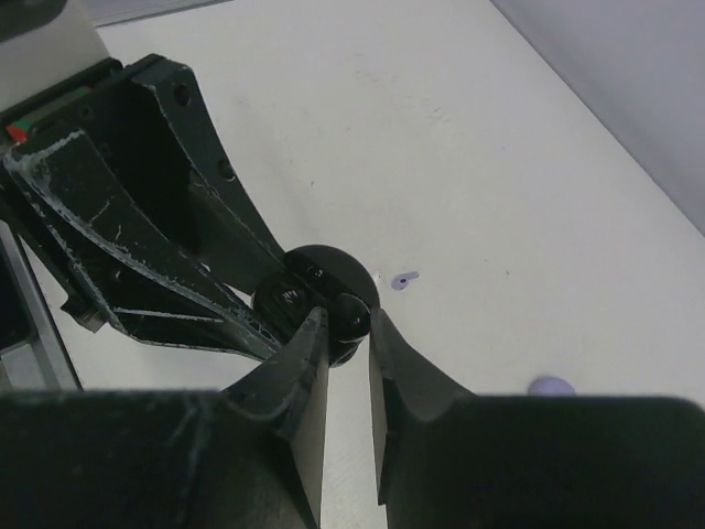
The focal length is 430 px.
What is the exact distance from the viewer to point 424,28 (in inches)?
24.06

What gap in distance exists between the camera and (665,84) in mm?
539

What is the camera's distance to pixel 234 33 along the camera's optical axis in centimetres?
53.4

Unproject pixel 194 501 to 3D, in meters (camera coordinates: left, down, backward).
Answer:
(0.012, 0.017, -0.031)

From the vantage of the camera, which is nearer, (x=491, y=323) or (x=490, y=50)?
(x=491, y=323)

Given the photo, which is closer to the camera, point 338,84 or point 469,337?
point 469,337

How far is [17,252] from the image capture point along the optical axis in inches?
14.91

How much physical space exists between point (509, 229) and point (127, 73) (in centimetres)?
43.5

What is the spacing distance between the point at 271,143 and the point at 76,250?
1.161 ft

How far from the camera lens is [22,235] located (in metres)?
0.156

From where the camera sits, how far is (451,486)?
0.043 metres

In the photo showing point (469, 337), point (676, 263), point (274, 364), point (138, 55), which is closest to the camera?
point (274, 364)

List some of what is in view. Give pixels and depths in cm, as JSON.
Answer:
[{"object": "pale lavender earbud", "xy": [405, 280], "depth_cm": 44.3}, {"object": "small shiny black earbud", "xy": [353, 312], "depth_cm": 15.1}, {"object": "case", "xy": [314, 276], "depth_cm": 17.7}]

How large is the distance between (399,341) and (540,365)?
0.381 m

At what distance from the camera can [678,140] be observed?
554mm

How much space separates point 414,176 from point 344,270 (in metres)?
0.351

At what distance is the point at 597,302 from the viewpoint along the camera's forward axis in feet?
1.584

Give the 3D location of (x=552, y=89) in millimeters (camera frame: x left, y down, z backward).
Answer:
(-286, -257, -613)
